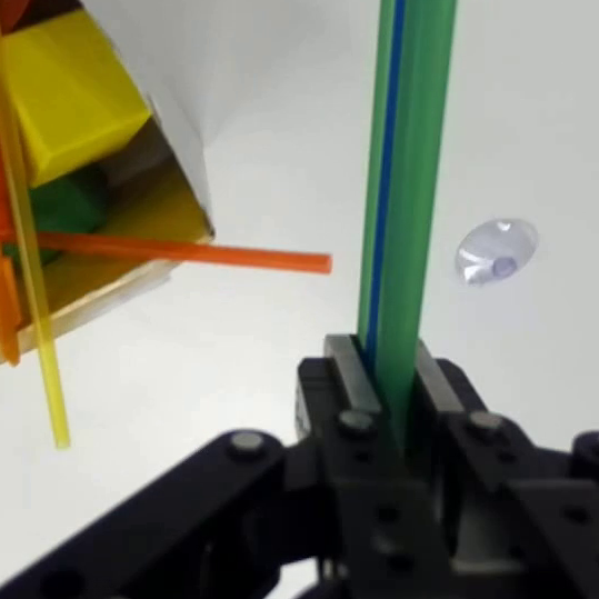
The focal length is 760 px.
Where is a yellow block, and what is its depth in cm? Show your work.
Position in the image: (70, 96)
Edges: (17, 112), (126, 72)
Size in pixels = √((126 − 17)² + (112 − 72)²) = 116 px
Actual size ≈ 4.6 cm
Depth = focal length × actual size ÷ size in pixels = 760 × 4.6 ÷ 116 = 30.1 cm
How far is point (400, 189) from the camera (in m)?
0.135
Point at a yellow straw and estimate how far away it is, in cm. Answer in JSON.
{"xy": [45, 350], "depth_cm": 33.2}
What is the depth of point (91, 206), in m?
0.356
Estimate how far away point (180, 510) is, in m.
0.104
